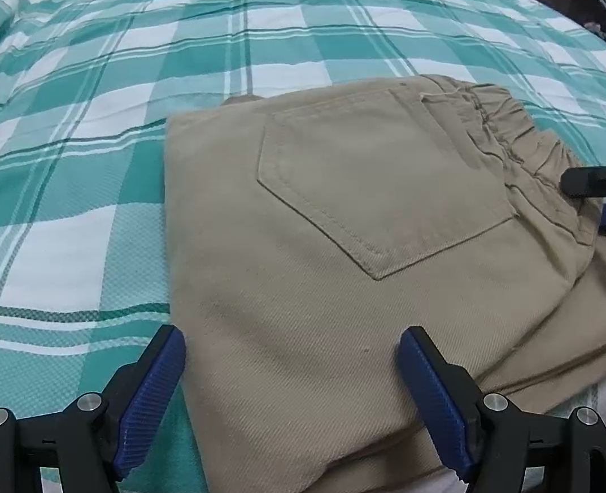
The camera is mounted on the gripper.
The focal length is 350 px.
<question>Say the depth of pixel (299, 13).</question>
<answer>Its depth is about 388 millimetres.</answer>
<question>What's the distance from my viewpoint to pixel (391, 99)?</question>
<answer>Maybe 205 millimetres.</answer>
<question>Pixel (108, 127) is how far from the camera?</question>
<answer>That's 258 millimetres.</answer>
<question>What's the camera depth reading for pixel (482, 203)?</question>
<answer>163 millimetres or so.</answer>
<question>In this picture, how far from the camera is pixel (576, 372)?</question>
<answer>That's 130 millimetres.</answer>
